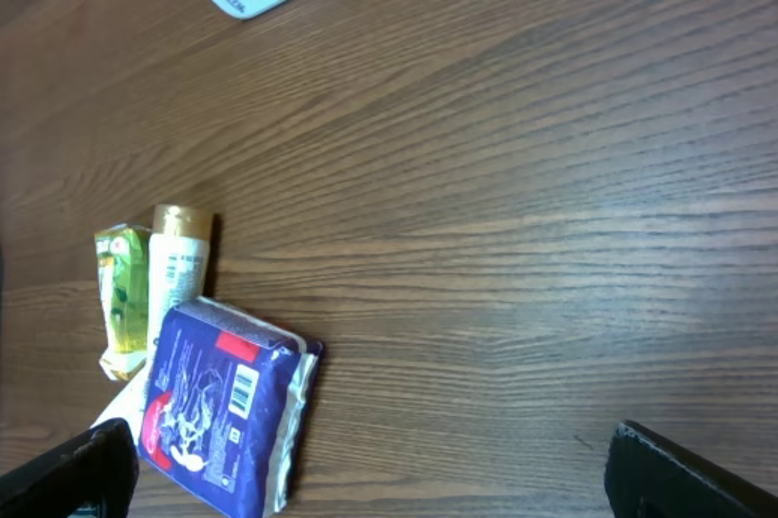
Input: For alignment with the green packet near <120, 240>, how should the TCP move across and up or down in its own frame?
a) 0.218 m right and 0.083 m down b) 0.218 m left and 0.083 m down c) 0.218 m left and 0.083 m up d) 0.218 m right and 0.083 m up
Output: b
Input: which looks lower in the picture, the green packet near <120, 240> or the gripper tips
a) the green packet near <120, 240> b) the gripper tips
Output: b
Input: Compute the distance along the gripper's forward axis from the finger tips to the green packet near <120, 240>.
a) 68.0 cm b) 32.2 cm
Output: b
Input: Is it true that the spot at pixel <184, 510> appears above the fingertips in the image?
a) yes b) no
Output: b
